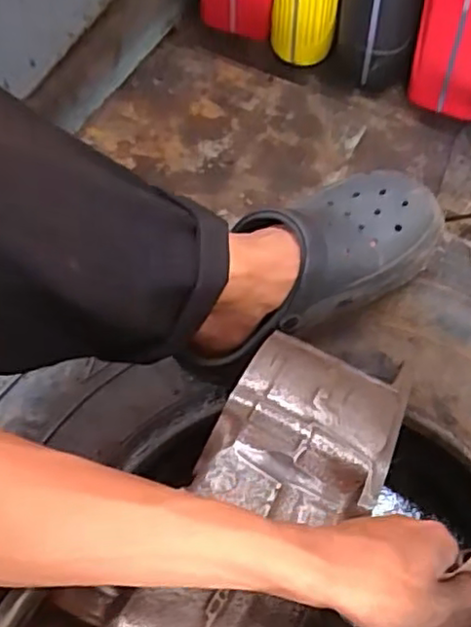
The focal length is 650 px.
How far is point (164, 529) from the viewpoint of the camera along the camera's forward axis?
319 mm

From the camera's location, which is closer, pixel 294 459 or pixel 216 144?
pixel 294 459

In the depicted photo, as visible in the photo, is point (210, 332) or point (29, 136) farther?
point (210, 332)

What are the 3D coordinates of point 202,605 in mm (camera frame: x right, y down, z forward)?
(-20, 177, 378)

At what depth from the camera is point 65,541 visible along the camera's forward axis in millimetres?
313

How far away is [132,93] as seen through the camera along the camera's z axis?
40.76 inches

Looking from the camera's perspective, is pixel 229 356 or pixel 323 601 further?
pixel 229 356

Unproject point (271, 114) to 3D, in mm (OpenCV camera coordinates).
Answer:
(57, -286, 991)

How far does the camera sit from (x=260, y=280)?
20.49 inches

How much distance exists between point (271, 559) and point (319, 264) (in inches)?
11.19

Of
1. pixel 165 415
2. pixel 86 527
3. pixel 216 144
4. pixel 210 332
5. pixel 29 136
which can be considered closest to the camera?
pixel 86 527

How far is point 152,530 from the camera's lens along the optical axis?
31.9 centimetres

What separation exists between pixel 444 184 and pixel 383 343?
39.0cm

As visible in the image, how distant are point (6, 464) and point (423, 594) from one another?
22.3 centimetres

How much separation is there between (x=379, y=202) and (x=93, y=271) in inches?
11.19

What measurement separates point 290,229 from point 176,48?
0.636 m

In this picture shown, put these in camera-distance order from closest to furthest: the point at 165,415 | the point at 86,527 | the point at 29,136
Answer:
the point at 86,527, the point at 29,136, the point at 165,415

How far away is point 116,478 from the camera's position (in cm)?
33.5

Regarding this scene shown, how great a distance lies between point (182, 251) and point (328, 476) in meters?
0.190

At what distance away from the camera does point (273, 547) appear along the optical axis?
1.036 ft

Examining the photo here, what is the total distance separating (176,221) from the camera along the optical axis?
0.450 m

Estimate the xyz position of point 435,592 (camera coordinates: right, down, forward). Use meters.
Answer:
(0.109, 0.153, 0.329)

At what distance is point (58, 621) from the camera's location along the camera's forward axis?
405mm
